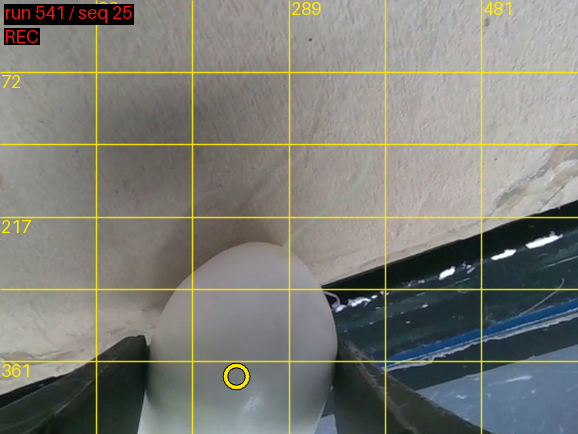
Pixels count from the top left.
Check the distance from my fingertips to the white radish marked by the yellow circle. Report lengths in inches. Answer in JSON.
{"answer_in": 1.1}

